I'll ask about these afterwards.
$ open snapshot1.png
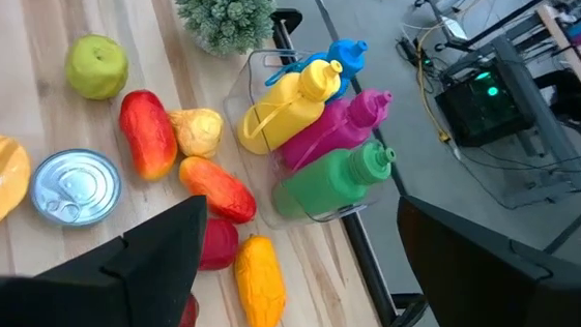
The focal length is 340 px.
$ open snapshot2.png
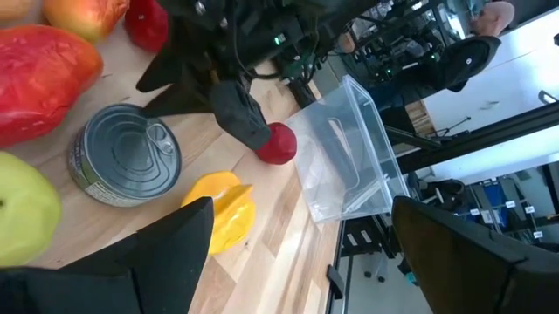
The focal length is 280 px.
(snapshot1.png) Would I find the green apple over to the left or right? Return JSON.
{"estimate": "left"}
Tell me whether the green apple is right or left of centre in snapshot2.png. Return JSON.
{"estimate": "left"}
